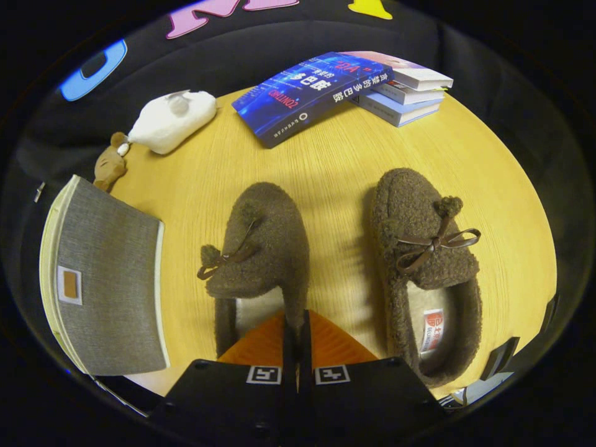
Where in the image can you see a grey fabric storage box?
(108, 279)

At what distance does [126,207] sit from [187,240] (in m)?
0.108

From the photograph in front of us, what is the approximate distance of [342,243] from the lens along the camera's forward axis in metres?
0.220

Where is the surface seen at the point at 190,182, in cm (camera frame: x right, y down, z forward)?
(-18.3, -8.1, 30.7)

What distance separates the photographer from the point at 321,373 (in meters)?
0.059

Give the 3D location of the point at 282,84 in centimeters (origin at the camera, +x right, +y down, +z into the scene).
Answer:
(-3.0, -28.9, 28.5)

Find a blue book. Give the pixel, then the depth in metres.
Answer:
(307, 93), 0.253 metres

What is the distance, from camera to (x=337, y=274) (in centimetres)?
20.9

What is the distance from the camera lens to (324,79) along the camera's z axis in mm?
249

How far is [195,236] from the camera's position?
0.264 metres

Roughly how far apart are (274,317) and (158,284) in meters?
0.224

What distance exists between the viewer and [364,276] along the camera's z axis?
20.2cm

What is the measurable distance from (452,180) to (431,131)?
0.118 meters

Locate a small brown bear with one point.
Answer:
(109,164)

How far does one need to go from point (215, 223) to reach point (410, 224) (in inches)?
9.30

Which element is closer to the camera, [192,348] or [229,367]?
[229,367]

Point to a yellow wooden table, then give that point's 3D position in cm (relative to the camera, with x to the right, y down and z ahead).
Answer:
[331, 154], at (4.7, -11.1, 26.8)

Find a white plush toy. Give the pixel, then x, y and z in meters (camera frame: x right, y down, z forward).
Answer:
(171,121), at (-0.236, -0.223, 0.280)

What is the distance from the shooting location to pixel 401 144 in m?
0.255

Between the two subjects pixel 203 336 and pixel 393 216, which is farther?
pixel 203 336

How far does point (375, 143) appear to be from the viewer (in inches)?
10.37

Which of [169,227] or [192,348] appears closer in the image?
[192,348]
